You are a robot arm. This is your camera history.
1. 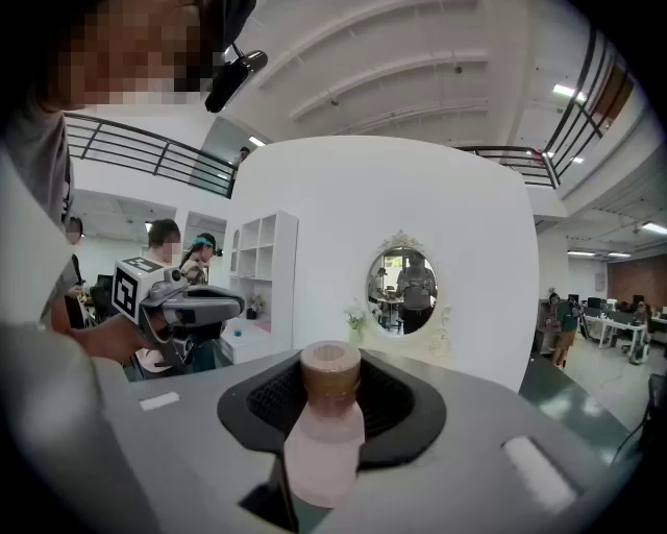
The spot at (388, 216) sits 112 cm from the camera.
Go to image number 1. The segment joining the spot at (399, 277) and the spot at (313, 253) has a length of 83 cm.
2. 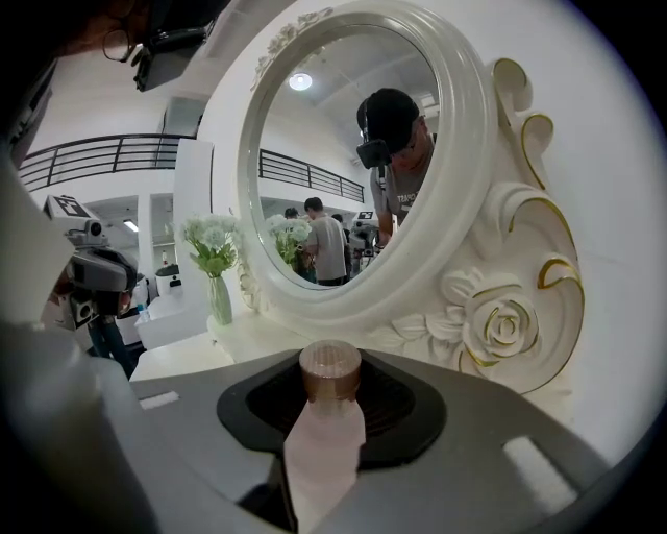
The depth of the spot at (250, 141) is 35 cm.
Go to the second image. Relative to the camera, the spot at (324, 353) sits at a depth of 9 cm.
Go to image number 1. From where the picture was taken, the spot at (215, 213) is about 281 cm away.
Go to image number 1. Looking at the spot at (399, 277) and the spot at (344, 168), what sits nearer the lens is the spot at (399, 277).
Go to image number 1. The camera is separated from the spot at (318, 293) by 143 cm.
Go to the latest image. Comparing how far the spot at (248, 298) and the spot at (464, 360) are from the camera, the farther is the spot at (248, 298).
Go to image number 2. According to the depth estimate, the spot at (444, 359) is 13 cm from the camera.
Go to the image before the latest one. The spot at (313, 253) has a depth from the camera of 150 cm.
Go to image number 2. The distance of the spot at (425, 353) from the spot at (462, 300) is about 7 cm.
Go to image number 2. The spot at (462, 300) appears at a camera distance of 11 cm.
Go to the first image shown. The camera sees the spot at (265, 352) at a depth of 130 cm.
